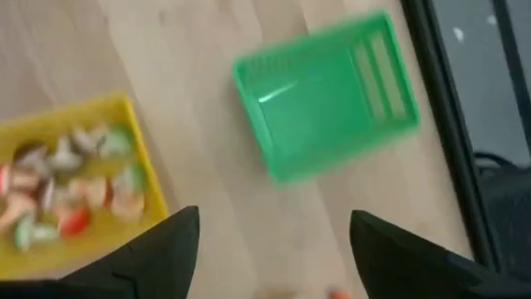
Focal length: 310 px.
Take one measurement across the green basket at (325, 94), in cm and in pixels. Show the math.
True size ≈ 11.2 cm
Edge pixels: (308, 36), (349, 158)
Apparent size = √((349 − 308)² + (158 − 36)²) = 129 px
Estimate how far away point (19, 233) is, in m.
0.256
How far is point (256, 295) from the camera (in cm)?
32.5
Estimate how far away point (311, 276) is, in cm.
33.4
